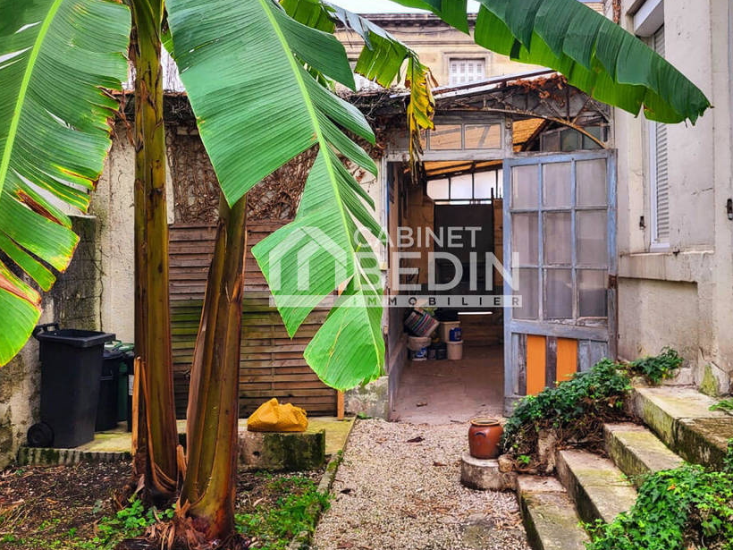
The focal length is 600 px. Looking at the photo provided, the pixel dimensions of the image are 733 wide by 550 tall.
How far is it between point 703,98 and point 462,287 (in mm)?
10183

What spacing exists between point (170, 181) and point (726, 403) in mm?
5619

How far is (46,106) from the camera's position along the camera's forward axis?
219 cm

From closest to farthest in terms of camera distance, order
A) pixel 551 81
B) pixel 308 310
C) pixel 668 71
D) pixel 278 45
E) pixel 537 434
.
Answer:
pixel 308 310 < pixel 278 45 < pixel 668 71 < pixel 537 434 < pixel 551 81

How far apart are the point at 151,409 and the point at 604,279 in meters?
4.65

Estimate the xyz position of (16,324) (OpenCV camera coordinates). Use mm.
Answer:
(-1117, 157, 1996)

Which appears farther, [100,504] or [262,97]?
[100,504]

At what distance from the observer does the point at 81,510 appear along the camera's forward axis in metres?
3.96

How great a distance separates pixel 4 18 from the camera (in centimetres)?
245

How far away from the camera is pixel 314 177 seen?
1931 mm

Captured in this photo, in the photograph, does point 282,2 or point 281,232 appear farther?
point 282,2

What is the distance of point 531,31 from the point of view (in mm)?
2569

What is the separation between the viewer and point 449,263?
44.2 ft

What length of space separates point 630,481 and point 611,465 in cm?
42

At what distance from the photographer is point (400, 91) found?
6.00 meters

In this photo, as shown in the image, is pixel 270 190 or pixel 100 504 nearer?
pixel 100 504

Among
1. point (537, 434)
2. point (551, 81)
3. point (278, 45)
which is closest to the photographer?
point (278, 45)

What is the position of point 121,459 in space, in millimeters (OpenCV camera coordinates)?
(-1893, 1425, 4803)

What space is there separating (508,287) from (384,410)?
192 cm

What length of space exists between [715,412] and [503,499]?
5.39 feet

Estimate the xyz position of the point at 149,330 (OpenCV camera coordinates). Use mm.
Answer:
(-1188, 304, 3393)

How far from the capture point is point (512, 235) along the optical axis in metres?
6.66

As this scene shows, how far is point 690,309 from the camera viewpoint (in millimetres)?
4395
